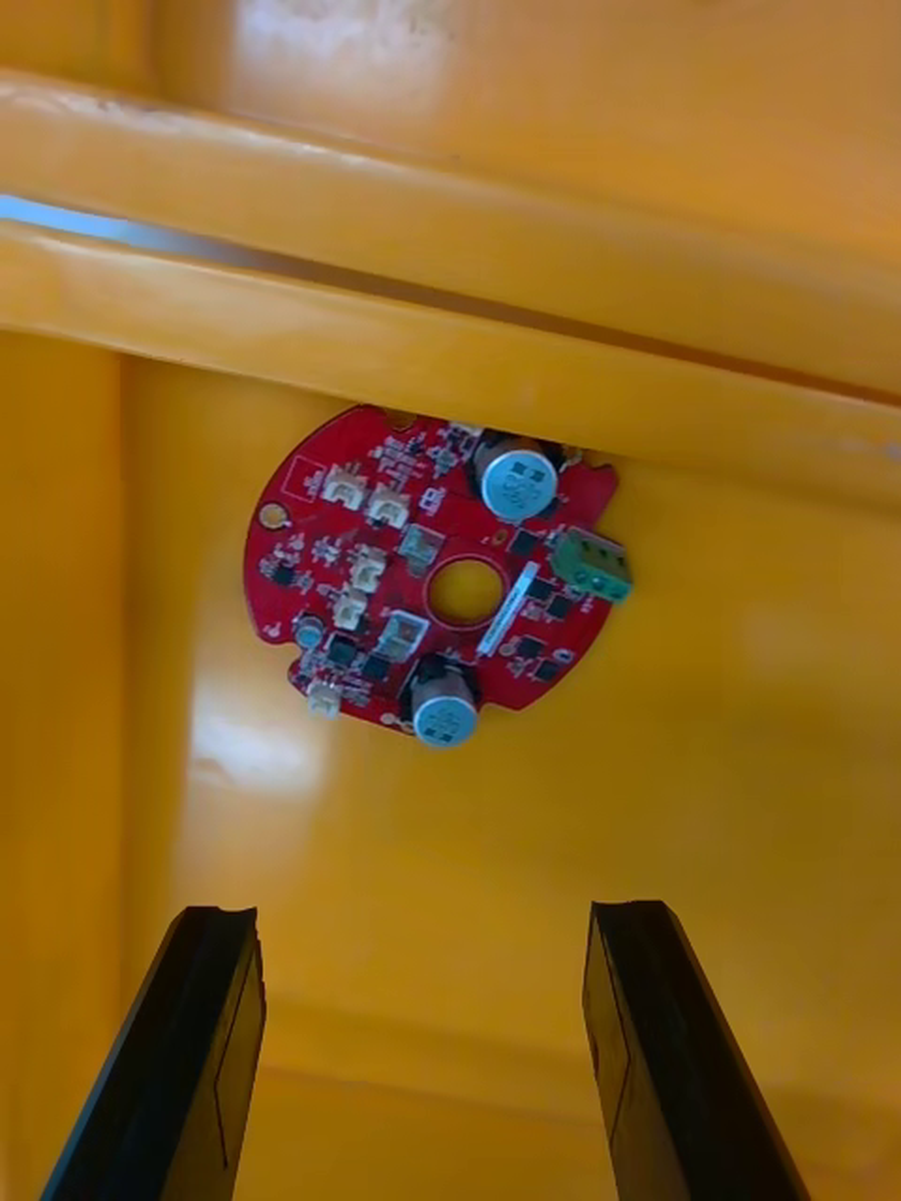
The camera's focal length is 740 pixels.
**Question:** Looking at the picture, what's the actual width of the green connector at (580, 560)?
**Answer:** 13 millimeters

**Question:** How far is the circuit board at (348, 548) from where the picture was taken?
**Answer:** 175 millimeters

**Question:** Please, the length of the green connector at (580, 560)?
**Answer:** 19 millimeters

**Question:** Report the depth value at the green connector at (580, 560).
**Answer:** 168 millimeters

